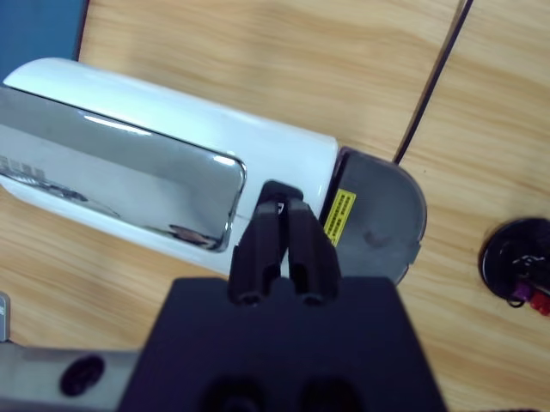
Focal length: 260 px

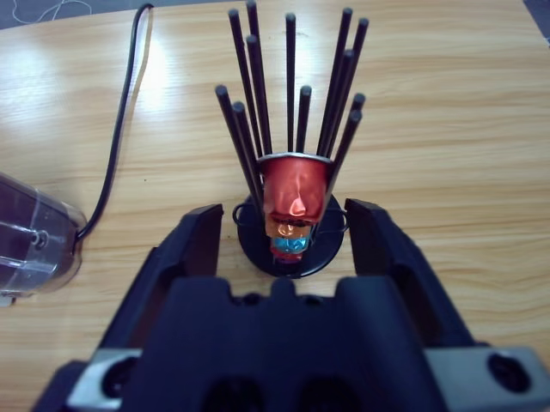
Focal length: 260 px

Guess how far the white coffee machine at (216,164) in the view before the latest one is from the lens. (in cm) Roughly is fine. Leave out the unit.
13
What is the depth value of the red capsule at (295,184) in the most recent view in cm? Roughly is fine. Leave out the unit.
10
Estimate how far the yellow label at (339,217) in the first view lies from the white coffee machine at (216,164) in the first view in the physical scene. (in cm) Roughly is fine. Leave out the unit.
9
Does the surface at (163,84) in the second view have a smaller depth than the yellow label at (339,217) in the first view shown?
no
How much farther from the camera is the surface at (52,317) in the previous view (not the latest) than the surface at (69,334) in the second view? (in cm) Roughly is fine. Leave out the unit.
19
